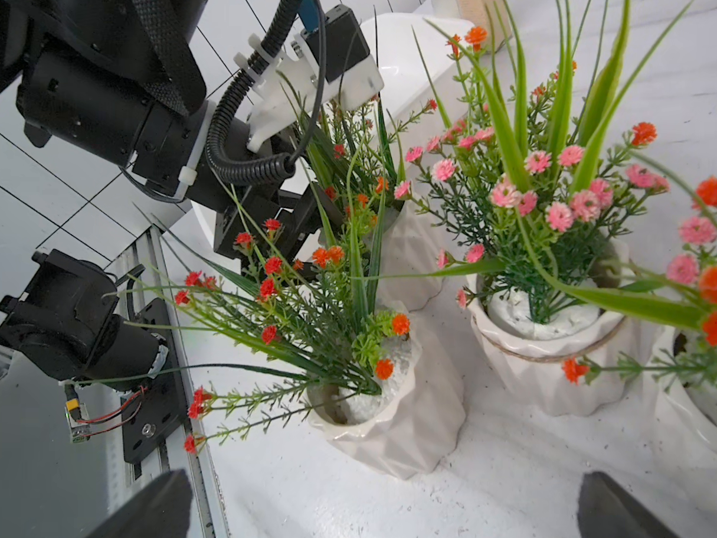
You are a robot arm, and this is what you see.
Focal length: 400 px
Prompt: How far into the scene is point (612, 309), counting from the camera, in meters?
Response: 0.135 meters

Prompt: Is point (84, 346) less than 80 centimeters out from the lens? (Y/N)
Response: Y

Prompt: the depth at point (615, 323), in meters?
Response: 0.180 meters

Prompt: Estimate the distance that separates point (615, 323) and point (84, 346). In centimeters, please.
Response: 41.5 centimeters

